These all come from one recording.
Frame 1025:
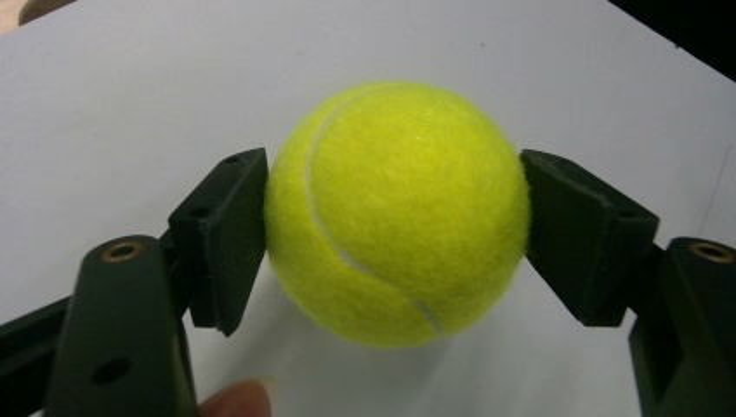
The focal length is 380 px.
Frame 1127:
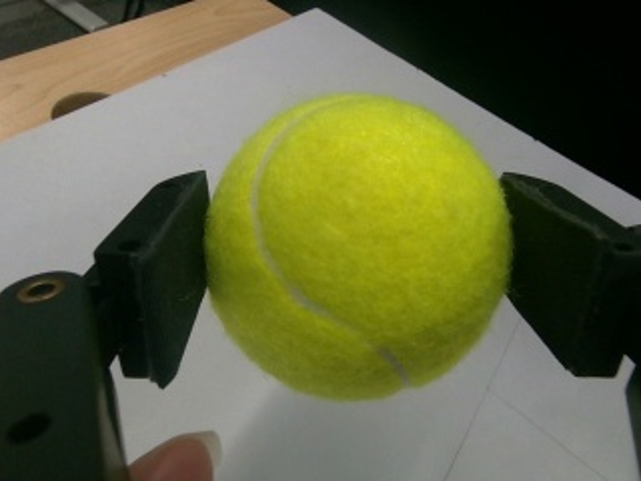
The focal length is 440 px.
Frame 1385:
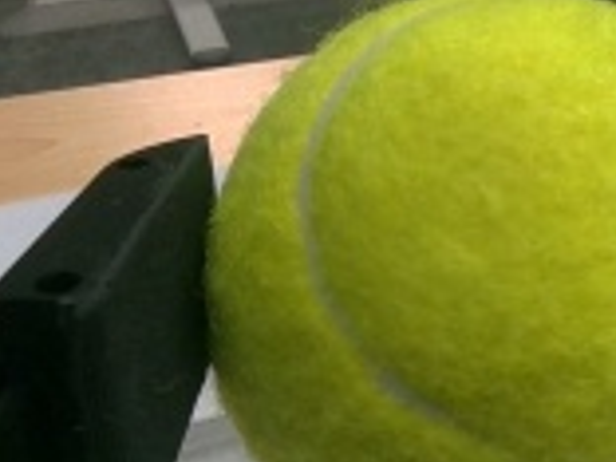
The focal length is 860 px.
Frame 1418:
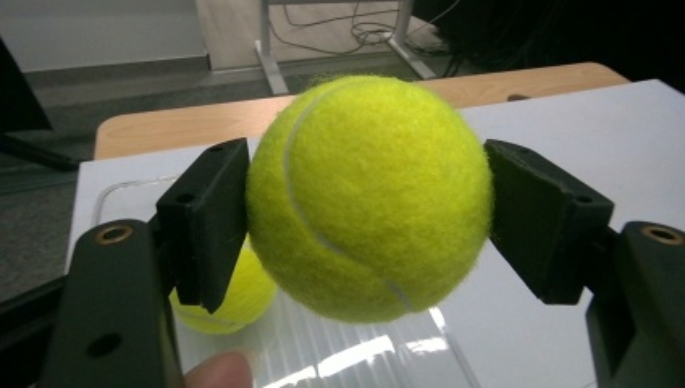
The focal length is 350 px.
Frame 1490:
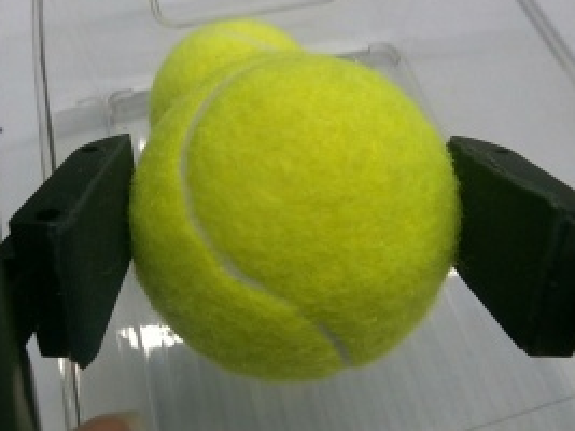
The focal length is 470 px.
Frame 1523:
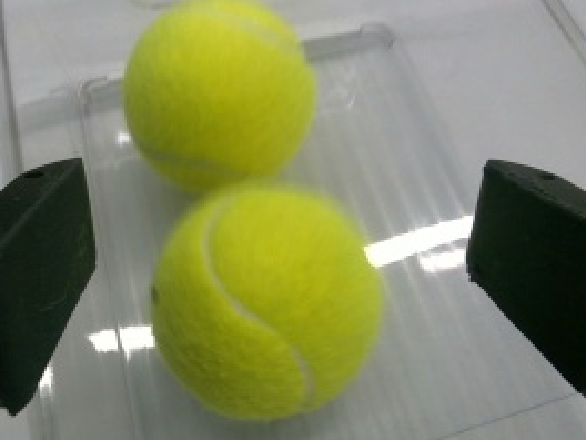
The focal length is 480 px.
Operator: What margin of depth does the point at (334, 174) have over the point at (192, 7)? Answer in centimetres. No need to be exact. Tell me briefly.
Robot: Roughly 6 cm.
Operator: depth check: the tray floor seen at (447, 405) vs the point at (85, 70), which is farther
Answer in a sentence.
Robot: The point at (85, 70) is farther.
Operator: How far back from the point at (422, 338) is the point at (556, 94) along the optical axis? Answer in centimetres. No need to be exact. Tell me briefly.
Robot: by 5 cm
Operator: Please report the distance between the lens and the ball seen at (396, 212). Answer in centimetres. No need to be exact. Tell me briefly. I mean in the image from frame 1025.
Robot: About 8 cm.
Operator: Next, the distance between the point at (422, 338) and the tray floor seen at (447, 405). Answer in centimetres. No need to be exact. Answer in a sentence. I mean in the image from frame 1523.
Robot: That's roughly 2 cm.
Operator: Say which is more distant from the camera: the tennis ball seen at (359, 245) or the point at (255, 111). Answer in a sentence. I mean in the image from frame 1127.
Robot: I think the point at (255, 111).
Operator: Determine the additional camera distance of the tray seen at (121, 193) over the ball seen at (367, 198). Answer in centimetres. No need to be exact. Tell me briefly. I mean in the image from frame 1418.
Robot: About 13 cm.
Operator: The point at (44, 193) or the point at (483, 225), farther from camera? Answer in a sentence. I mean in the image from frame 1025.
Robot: I think the point at (44, 193).
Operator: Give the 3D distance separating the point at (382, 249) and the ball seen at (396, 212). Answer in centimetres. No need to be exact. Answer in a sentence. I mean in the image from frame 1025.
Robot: I'd say 1 cm.
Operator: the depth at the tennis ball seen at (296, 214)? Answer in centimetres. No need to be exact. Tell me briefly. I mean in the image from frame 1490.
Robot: Maybe 8 cm.
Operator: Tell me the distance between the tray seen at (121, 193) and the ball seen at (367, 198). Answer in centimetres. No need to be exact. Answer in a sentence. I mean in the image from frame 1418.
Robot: I'd say 19 cm.
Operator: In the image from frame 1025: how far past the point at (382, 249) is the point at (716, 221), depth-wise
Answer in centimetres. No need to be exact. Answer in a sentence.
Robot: It's 11 cm deeper.
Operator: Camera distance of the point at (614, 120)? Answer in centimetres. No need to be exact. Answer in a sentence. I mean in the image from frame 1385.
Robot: That's 8 cm.
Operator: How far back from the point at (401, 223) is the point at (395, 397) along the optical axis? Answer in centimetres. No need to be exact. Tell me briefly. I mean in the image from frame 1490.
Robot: Roughly 8 cm.
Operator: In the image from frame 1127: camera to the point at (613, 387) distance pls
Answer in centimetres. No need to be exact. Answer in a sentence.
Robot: The point at (613, 387) sits about 25 cm away.
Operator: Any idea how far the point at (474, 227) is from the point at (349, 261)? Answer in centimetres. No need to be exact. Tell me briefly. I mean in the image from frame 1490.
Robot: approx 3 cm
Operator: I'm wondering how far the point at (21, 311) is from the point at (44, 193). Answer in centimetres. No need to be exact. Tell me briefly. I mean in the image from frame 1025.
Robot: About 4 cm.
